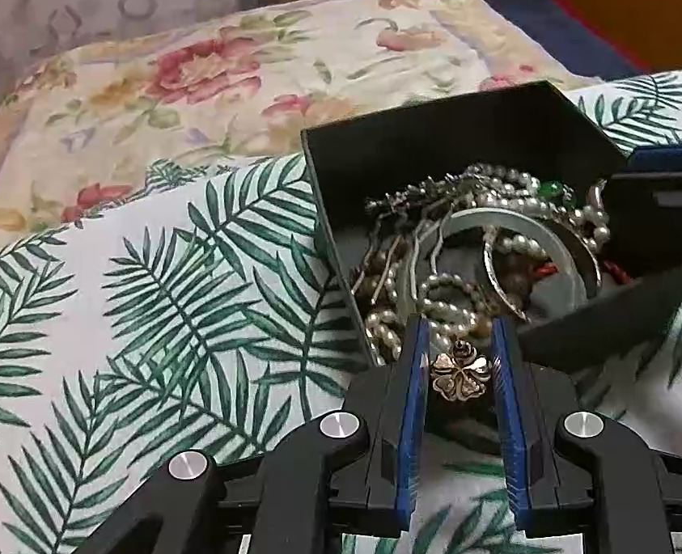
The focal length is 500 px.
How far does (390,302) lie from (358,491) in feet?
0.42

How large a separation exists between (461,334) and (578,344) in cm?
4.5

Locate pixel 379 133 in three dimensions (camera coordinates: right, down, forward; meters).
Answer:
(0.017, -0.066, 0.224)

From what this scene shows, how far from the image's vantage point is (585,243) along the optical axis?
0.19 meters

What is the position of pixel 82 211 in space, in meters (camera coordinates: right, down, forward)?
(-0.428, -0.088, 0.733)

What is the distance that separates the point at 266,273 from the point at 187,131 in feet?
2.31

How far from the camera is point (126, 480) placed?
0.18 meters

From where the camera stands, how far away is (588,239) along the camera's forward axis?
0.20 meters

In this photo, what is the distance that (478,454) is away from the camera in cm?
17.3

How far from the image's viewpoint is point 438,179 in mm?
247

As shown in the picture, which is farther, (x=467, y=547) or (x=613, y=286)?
(x=613, y=286)

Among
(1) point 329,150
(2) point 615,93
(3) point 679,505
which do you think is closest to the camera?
(3) point 679,505

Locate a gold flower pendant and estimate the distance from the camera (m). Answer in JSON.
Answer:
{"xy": [459, 374], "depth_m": 0.121}

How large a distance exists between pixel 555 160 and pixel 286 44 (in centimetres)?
95.7

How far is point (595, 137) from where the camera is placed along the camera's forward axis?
7.71 inches

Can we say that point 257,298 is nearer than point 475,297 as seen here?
No

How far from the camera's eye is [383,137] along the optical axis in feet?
0.74

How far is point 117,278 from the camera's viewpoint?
255mm
